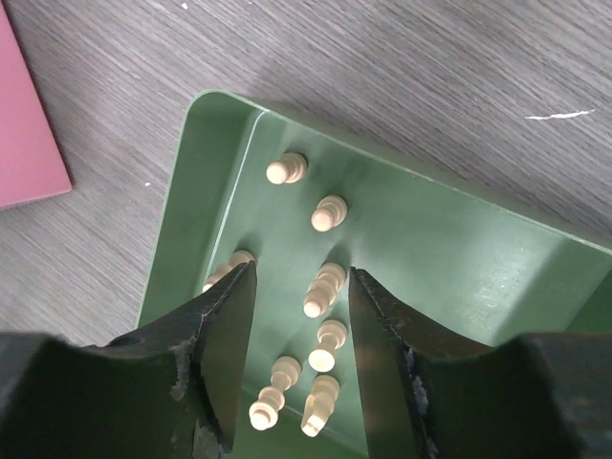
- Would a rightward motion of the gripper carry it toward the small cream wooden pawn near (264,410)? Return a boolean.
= False
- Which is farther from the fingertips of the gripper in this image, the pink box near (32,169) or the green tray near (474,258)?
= pink box
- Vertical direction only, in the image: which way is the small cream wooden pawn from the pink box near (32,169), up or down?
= down
